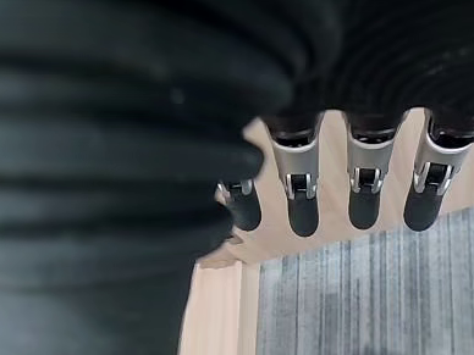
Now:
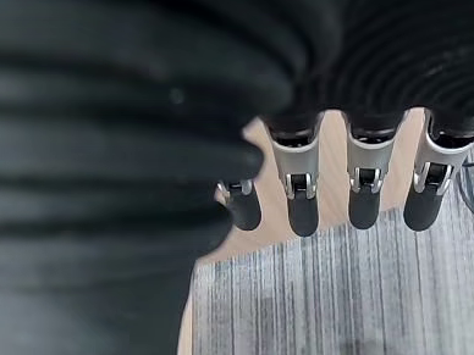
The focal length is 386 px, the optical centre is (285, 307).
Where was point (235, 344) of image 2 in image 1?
[297, 337]
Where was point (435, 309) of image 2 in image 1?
out of view
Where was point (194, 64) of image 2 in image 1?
on the gripper
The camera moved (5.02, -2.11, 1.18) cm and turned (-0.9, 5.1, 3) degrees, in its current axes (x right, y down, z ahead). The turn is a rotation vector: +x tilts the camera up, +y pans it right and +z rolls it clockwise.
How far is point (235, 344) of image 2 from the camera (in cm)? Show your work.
In image 1: (297, 337)
Lens distortion: small
Corrected for the turn = (297, 337) rotated by (0.9, -5.1, -3) degrees = (264, 331)
Shift in x = 264 - 235 = 29 px
Pixels from centre = 264 - 285 = -21 px
Depth = (focal length * move right - pixels from centre * move ahead) / shift = (386 * 5.02 - (-21) * 1.18) / 29 = (1937.72 - (-24.78)) / 29 = 1962.5 / 29 = 67.7 cm
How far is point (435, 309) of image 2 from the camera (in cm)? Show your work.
In image 1: out of view, so can't triangulate
Estimated depth ≈ 58.4 cm
